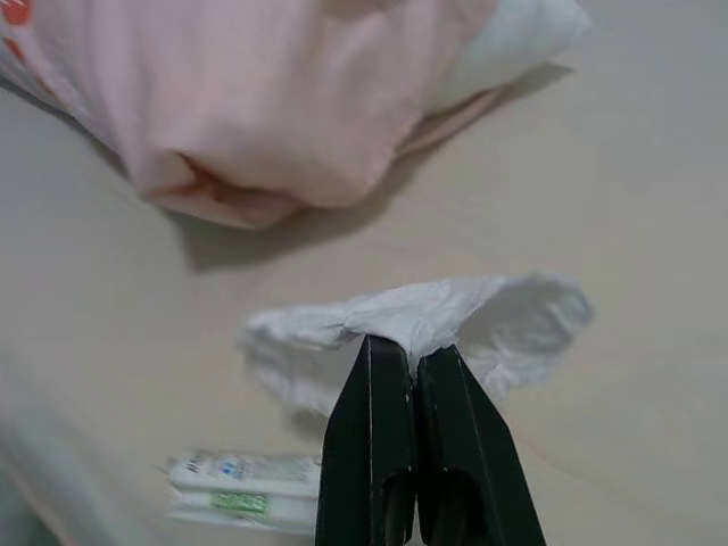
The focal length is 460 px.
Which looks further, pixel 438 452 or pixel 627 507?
pixel 627 507

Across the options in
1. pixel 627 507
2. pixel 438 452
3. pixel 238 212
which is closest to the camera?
pixel 438 452

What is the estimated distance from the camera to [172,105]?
0.203 metres

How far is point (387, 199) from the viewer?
326 millimetres

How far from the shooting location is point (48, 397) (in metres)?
0.235

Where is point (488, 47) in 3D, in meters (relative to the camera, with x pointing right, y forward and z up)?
(0.092, 0.343, 0.162)

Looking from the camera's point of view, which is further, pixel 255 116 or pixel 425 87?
pixel 425 87

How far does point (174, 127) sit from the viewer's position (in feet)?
0.657

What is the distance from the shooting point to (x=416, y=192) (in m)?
0.331

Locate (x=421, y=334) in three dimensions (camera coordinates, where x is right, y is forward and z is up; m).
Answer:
(0.012, 0.093, -0.014)

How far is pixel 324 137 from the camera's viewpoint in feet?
0.767

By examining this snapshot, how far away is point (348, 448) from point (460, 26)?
0.306 m

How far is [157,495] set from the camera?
0.645 ft

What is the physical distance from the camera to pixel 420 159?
14.09 inches

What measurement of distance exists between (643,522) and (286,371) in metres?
0.158

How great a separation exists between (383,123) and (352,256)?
0.082 meters

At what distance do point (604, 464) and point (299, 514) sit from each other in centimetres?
13.0
